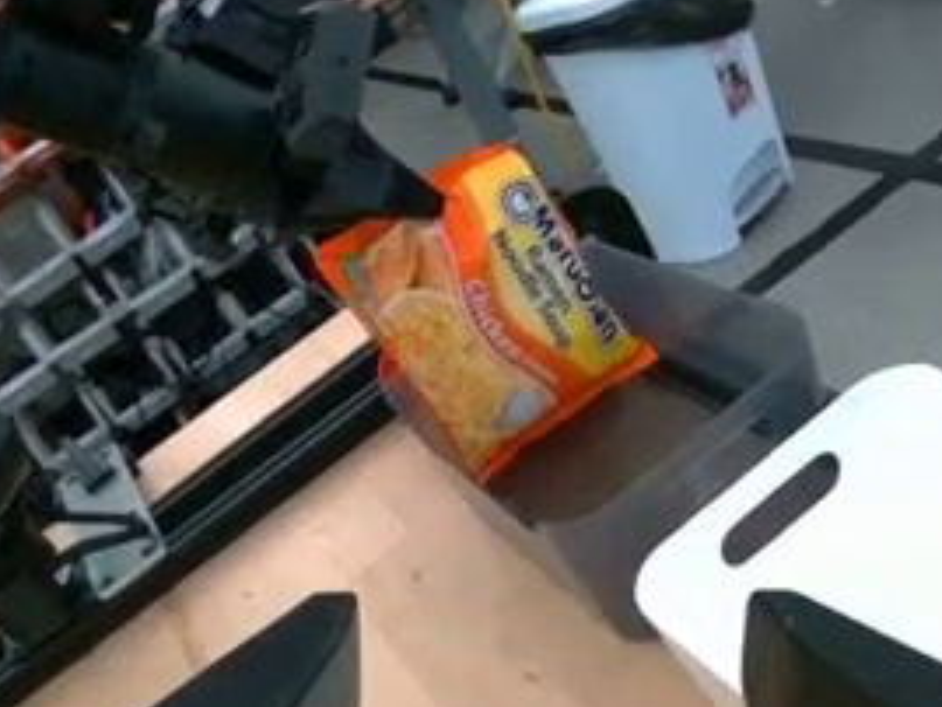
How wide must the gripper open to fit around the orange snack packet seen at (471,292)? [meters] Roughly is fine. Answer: About 0.11 meters.
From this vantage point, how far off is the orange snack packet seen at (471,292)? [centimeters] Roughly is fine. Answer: About 55 centimeters.
